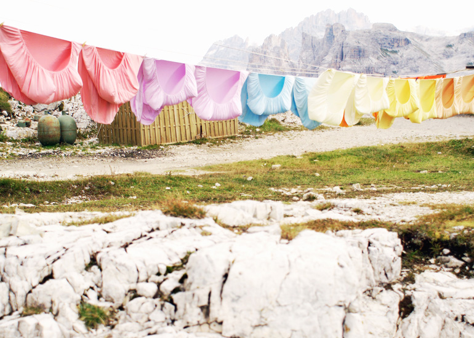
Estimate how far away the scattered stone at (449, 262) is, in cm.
537.9
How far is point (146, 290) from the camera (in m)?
4.449
